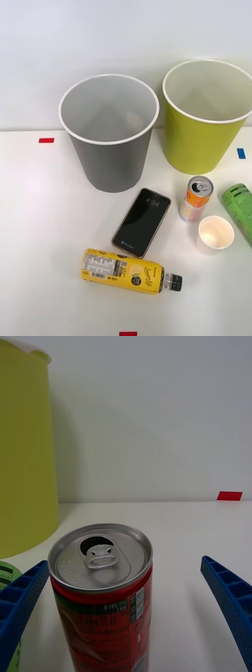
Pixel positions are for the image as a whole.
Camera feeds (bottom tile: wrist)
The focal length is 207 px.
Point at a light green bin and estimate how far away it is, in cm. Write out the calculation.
Location: (23, 452)
Endpoints: (29, 349), (29, 548)
Apparent size = 548 - 349 = 199 px
True size ~ 22.9 cm
Distance from the camera = focal length * true size / apparent size = 207 * 22.9 / 199 = 23.8 cm
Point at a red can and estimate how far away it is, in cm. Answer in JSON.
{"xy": [105, 598], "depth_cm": 8.5}
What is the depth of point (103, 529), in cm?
12.7
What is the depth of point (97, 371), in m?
0.31
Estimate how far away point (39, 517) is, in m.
0.28
